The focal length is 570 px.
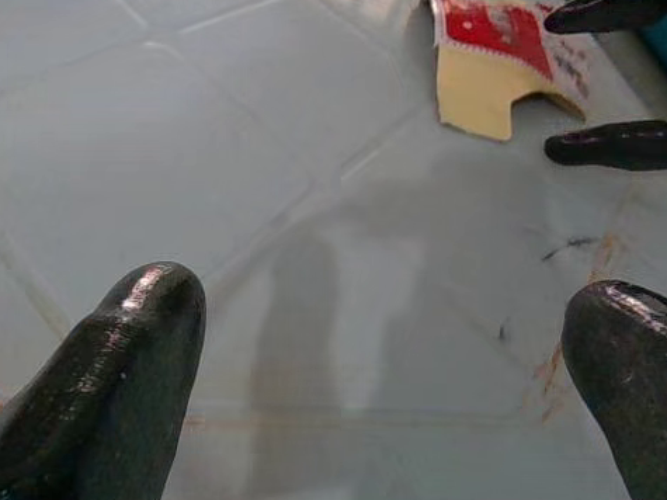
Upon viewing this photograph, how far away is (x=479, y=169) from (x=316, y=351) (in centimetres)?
13.3

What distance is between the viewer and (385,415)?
6.30 inches

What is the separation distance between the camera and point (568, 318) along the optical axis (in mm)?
100

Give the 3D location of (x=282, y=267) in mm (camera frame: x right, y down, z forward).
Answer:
(-16, 5, 180)

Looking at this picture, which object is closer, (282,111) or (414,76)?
(282,111)

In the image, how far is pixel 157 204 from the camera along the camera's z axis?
0.180 m

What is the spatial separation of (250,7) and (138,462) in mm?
252

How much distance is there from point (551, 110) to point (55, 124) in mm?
257

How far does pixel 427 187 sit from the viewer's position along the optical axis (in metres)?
0.233

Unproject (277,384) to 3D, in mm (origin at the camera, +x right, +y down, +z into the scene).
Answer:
(-15, 36, 154)

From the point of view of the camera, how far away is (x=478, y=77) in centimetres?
30.0

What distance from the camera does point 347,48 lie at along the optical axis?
0.915 feet

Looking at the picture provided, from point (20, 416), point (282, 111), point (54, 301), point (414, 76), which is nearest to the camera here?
point (20, 416)

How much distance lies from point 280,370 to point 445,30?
0.239 meters

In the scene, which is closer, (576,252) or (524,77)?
(576,252)

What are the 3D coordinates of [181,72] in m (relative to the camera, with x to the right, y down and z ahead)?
(-0.061, -0.071, 0.229)

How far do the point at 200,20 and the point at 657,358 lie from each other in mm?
239

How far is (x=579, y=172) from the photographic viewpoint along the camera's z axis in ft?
0.945

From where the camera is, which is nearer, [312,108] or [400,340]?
[400,340]

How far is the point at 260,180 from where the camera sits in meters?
0.202

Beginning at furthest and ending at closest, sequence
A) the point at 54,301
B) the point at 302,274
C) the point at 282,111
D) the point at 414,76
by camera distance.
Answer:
the point at 414,76 > the point at 282,111 > the point at 302,274 > the point at 54,301

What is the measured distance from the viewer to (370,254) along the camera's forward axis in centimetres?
19.6
